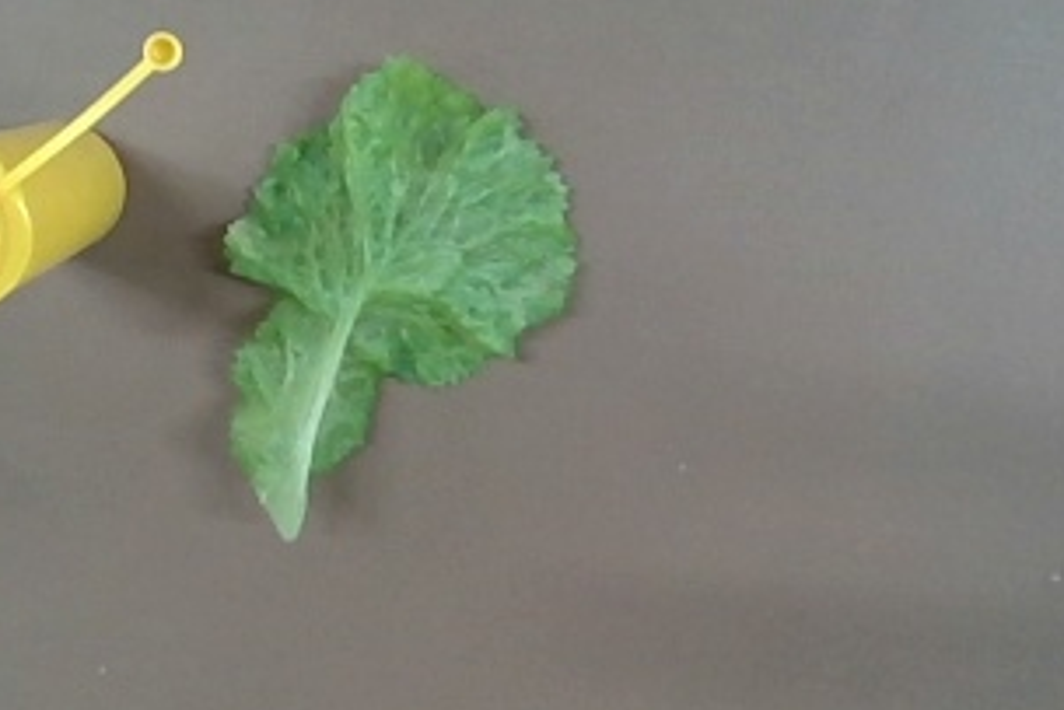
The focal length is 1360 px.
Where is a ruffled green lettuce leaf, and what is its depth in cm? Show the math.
Location: (393, 267)
Edges: (236, 385), (531, 138)
Apparent size = √((531 − 236)² + (385 − 138)²) = 385 px
Actual size ≈ 14.0 cm
Depth = focal length × actual size ÷ apparent size = 1360 × 14.0 ÷ 385 = 49.5 cm
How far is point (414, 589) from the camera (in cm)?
53.7
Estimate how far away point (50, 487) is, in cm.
52.9
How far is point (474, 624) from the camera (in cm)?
54.0
